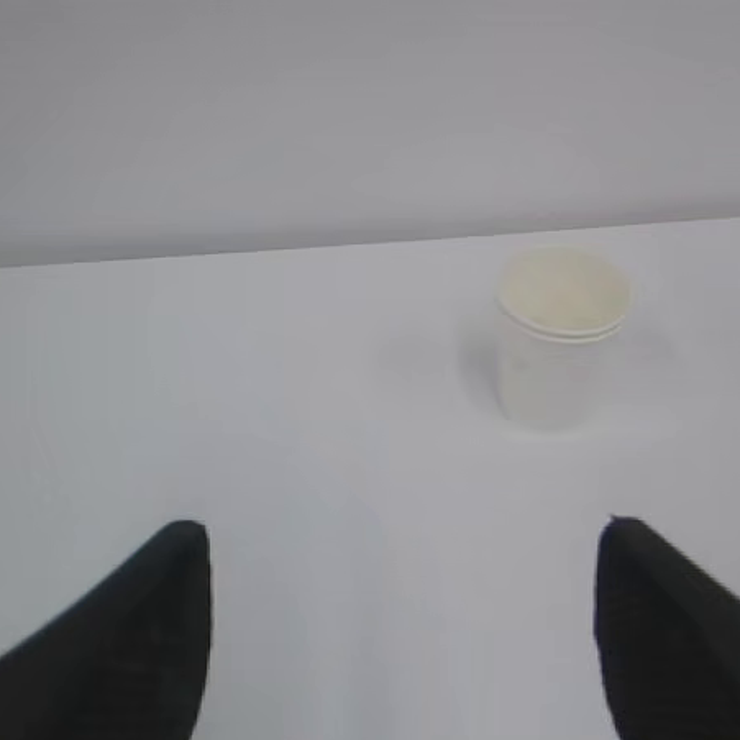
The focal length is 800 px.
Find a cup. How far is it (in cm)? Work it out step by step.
Location: (565, 299)
Edge pixels: (521, 422), (579, 251)
Span in the image = √((579 − 521)² + (422 − 251)²) = 181 px
True span ≈ 9.9 cm
Distance = focal length × true span / span in the image = 800 × 9.9 / 181 = 43.8 cm
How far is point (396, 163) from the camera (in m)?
0.566
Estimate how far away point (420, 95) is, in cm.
52.7
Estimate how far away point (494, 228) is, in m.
0.617
